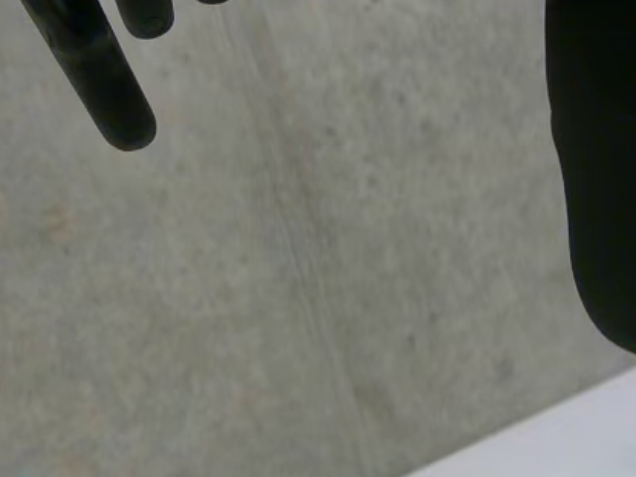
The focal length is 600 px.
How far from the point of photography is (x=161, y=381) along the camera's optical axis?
66.2cm

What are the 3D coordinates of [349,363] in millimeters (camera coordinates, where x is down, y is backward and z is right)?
(149, -721, 38)

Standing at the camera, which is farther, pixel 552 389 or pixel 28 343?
pixel 552 389

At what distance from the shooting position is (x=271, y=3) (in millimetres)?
712

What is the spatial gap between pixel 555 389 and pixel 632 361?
0.425 ft

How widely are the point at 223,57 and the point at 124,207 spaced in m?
0.207

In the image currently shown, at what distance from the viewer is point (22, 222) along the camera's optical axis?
631 mm

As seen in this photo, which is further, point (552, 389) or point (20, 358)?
point (552, 389)

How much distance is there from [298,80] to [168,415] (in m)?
0.412

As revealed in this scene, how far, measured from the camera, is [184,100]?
2.235ft

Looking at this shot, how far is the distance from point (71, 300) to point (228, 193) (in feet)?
0.667

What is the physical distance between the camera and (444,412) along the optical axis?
751 mm

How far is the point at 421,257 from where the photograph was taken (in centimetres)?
75.1

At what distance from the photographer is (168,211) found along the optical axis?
0.671 m

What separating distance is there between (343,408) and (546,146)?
17.47 inches

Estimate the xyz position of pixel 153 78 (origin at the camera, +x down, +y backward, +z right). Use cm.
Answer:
(-18.0, -67.3, -18.4)

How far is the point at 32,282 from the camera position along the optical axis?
0.632 metres

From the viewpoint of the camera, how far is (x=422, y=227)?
0.753m

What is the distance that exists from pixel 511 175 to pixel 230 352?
0.429 meters

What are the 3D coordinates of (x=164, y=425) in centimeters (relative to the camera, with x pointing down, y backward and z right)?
(20.4, -66.2, -16.7)
